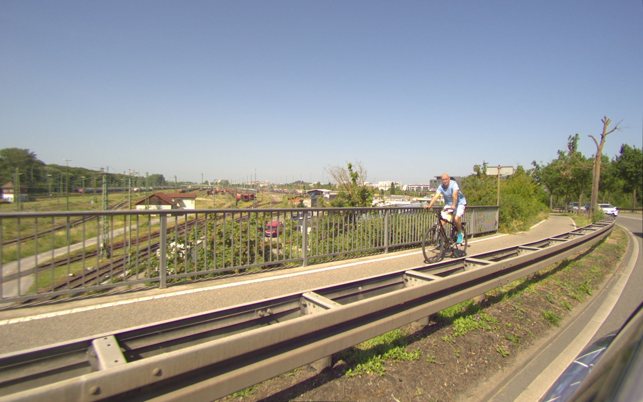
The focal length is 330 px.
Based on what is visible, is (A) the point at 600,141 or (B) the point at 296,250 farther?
(A) the point at 600,141

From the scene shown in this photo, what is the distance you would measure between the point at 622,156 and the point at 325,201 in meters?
59.9

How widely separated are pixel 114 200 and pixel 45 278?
42.2 ft

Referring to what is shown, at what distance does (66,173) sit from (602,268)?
64.1 meters

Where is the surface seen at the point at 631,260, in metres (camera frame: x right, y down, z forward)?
(8.00, 1.55, 8.47)

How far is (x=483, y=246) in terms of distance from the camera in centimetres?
896

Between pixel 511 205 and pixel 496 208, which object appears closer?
pixel 496 208

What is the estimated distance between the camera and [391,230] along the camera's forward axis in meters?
7.53

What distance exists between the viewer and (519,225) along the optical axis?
13.6m

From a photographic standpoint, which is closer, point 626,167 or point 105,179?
point 105,179

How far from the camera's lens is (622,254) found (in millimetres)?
8905

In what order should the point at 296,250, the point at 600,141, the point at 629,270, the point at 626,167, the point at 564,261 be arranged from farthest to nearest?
the point at 626,167, the point at 600,141, the point at 296,250, the point at 629,270, the point at 564,261

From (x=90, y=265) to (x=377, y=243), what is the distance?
4188 cm

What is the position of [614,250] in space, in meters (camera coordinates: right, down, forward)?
(8.11, 1.39, 9.06)

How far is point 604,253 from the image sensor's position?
27.7ft

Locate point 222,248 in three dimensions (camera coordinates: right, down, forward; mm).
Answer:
(-1859, 972, 6543)

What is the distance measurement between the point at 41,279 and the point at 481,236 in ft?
129

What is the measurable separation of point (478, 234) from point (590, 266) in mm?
4394

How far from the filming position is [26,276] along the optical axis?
33.4m

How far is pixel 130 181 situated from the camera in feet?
118

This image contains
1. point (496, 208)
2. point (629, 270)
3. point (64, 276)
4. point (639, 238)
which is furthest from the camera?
point (64, 276)

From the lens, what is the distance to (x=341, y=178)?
14553 mm

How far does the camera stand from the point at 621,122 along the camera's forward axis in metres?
15.7
